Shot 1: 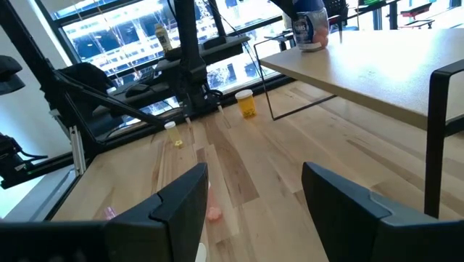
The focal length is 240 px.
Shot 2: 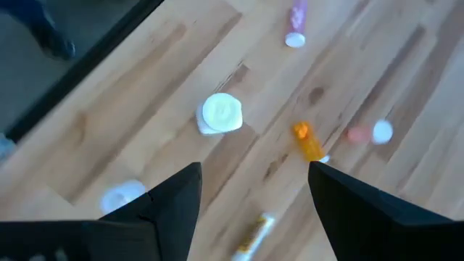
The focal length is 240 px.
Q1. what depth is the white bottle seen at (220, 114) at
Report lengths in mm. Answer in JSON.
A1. {"answer_mm": 239}

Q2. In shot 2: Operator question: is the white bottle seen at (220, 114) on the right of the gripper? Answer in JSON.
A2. {"answer": false}

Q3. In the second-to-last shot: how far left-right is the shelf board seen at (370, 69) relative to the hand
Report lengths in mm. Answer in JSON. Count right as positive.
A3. {"right_mm": 140}

